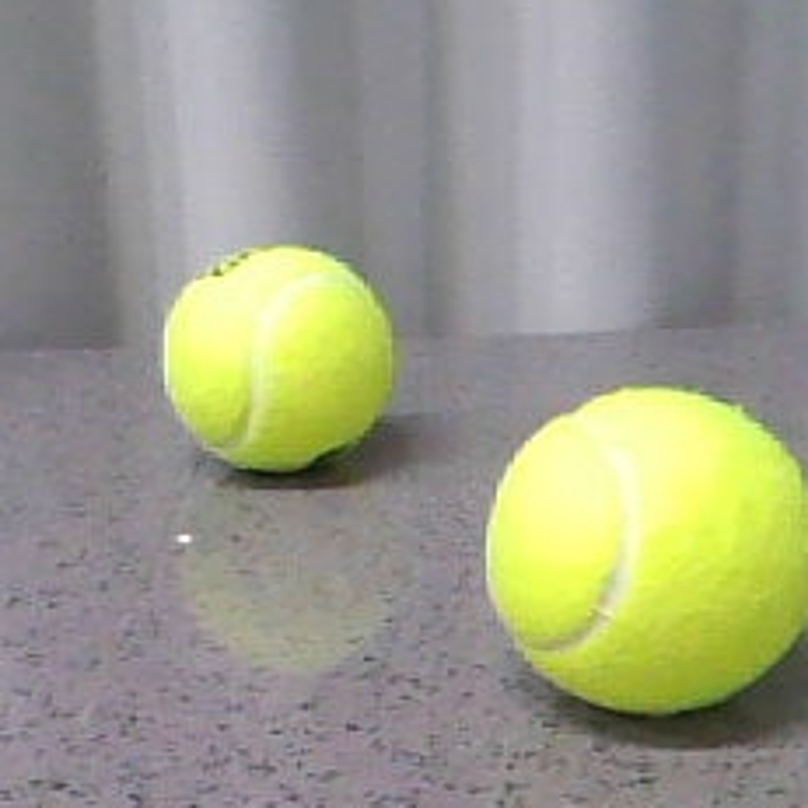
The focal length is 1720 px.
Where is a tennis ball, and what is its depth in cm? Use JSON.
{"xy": [652, 529], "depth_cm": 32.0}
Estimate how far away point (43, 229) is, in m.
0.661
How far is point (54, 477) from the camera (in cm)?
51.0
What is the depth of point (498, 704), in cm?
35.8
